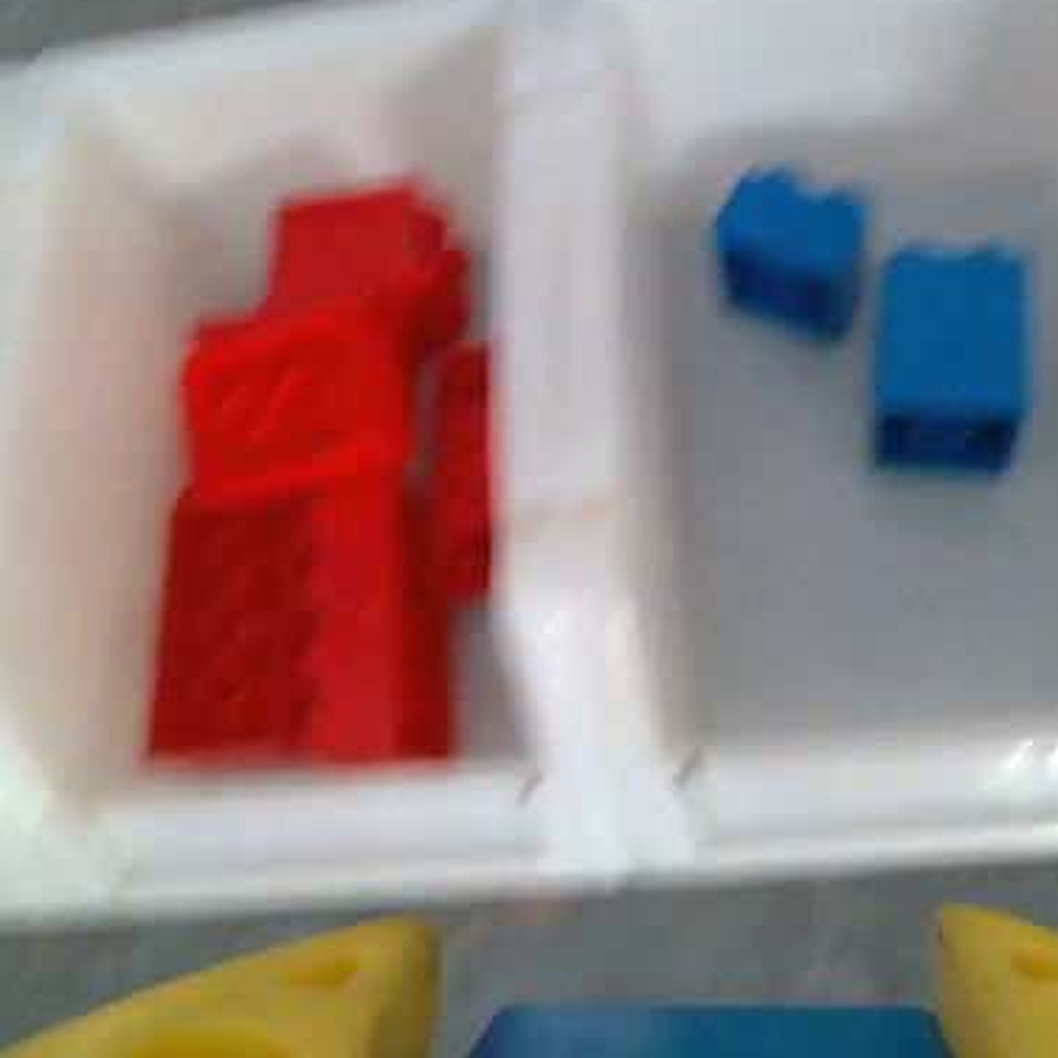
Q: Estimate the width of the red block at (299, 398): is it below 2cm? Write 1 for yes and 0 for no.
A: 0
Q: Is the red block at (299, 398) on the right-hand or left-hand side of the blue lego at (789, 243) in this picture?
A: left
